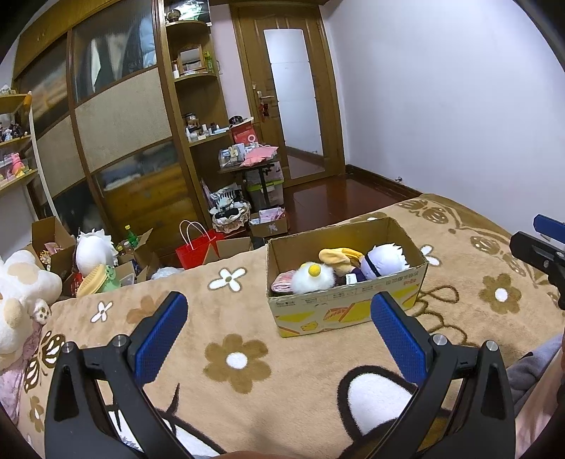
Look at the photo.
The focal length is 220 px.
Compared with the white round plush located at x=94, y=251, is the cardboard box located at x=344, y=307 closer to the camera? yes
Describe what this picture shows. A gripper with blue-edged fingers faces a flowery tan blanket with an open box of soft toys on it, in a cluttered room with a wardrobe, shelves and a wooden door.
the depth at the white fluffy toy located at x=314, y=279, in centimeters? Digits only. 27.3
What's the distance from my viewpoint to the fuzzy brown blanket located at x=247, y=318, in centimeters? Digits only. 38.5
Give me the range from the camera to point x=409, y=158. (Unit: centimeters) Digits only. 142.9
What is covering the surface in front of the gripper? It is covered by a tan blanket with a flower pattern.
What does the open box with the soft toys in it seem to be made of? It seems to be made of cardboard.
